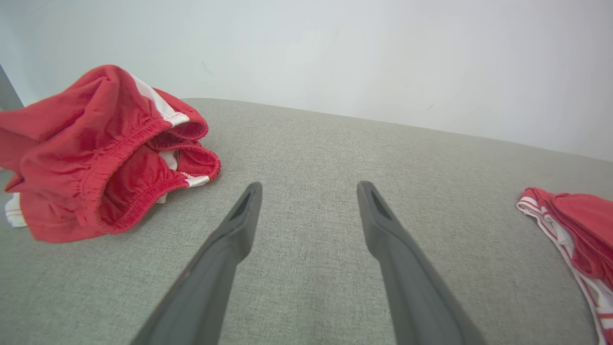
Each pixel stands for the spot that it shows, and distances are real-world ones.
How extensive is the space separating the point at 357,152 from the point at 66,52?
819 millimetres

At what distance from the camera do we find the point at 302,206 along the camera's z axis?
226 millimetres

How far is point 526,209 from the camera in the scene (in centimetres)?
25.0

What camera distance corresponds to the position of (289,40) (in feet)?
1.731

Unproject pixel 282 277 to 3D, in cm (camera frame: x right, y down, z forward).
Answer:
(-1.6, 7.2, 17.6)

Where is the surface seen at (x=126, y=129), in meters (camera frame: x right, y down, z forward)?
(-0.149, -0.045, 0.191)

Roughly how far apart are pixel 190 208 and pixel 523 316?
288 mm

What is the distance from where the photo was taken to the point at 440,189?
26.4cm

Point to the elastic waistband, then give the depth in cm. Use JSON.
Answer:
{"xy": [129, 148], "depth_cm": 18.2}

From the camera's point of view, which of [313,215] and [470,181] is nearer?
[313,215]

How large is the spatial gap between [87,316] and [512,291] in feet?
1.041

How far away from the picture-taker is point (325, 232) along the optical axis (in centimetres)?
20.6

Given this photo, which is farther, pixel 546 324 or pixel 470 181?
pixel 470 181

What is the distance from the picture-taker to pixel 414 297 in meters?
0.059

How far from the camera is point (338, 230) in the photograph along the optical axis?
20.9 cm

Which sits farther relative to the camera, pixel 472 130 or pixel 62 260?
pixel 472 130

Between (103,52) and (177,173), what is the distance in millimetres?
624

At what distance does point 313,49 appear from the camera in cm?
53.3
